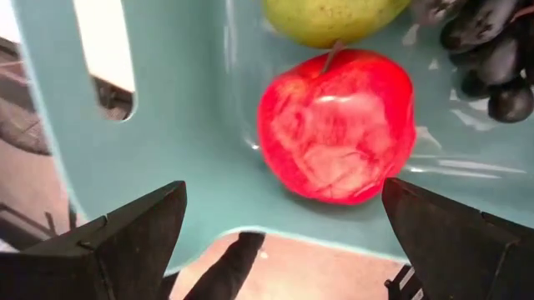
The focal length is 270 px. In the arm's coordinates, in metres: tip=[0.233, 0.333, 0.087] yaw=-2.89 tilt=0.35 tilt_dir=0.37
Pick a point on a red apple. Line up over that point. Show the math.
Red apple: pixel (335, 125)
Spot straight below the gripper: (305, 166)
Gap right in the image ≈ 0.012 m
Gap up in the image ≈ 0.023 m
Image right, in the arm's axes = (cos(yaw), sin(yaw)) = (cos(-2.89), sin(-2.89)) = (-0.969, -0.249)
Image up, in the arm's axes = (-sin(yaw), cos(yaw)) = (0.249, -0.969)
Move = gap right * image right + gap up * image up = 0.012 * (-0.969, -0.249) + 0.023 * (0.249, -0.969) = (-0.006, -0.025) m
Goal = tip + move = (0.233, 0.333) + (-0.006, -0.025) = (0.227, 0.308) m
Distance to move = sqrt((-0.006)^2 + (-0.025)^2) = 0.026 m
Already lined up (within 0.02 m)? 0.026 >= 0.02, so no
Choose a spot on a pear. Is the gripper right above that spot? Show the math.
Pear: pixel (334, 17)
Spot straight below the gripper: (305, 166)
Gap right in the image ≈ 0.006 m
Gap up in the image ≈ 0.065 m
Image right, in the arm's axes = (cos(yaw), sin(yaw)) = (cos(-2.89), sin(-2.89)) = (-0.969, -0.249)
Image up, in the arm's axes = (-sin(yaw), cos(yaw)) = (0.249, -0.969)
Move = gap right * image right + gap up * image up = 0.006 * (-0.969, -0.249) + 0.065 * (0.249, -0.969) = (0.010, -0.064) m
Goal = tip + move = (0.233, 0.333) + (0.010, -0.064) = (0.243, 0.269) m
Distance to move = sqrt(0.010^2 + (-0.064)^2) = 0.065 m
Lined up (within 0.02 m)? 0.065 >= 0.02, so no
